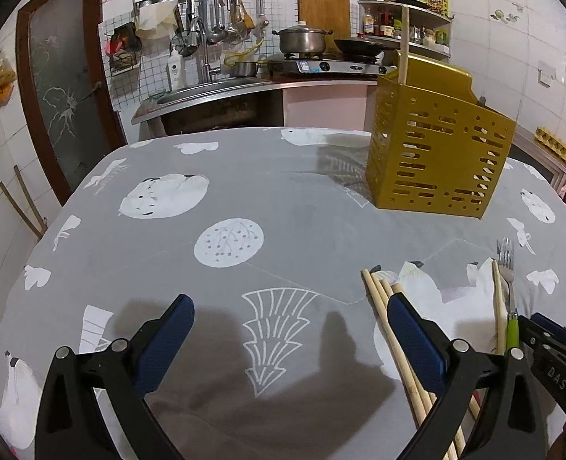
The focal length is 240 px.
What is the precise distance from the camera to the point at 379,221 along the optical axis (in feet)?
0.712

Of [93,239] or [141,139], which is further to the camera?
[141,139]

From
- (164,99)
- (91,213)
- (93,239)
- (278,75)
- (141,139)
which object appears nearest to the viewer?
(93,239)

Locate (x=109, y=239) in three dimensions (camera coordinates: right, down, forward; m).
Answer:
(-0.188, 0.010, 0.206)

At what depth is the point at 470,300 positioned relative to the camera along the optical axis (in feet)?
0.471

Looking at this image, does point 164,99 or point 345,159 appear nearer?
point 345,159

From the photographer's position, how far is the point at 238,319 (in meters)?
0.150

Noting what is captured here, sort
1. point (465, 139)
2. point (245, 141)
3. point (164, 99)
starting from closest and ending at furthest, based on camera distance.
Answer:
1. point (465, 139)
2. point (245, 141)
3. point (164, 99)

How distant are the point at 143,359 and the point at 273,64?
1.370 meters

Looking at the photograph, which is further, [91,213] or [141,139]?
[141,139]

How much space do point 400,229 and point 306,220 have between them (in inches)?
3.62

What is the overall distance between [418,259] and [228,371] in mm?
173

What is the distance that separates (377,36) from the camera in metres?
1.206

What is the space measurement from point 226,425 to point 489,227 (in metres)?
0.320

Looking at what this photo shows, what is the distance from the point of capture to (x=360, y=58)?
108.1 centimetres

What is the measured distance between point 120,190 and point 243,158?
18.4 cm

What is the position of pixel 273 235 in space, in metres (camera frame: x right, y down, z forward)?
(-0.008, 0.005, 0.207)

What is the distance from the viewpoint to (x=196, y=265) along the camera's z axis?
0.185 meters

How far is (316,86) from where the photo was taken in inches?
37.08

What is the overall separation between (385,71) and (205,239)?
1.419 meters

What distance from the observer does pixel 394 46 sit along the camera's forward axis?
1.270 m

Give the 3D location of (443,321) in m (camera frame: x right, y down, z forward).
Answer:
(0.119, 0.068, 0.136)

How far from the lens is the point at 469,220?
0.698ft
